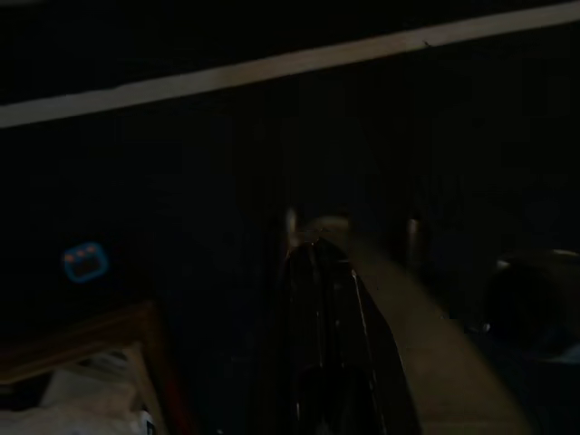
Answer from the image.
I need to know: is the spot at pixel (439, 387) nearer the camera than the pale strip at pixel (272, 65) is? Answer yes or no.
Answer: Yes.
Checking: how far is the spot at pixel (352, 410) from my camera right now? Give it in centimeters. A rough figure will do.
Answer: 7 cm.
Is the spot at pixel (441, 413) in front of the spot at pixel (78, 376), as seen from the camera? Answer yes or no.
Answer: Yes.
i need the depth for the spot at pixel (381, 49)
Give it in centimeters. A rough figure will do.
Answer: 61 cm.
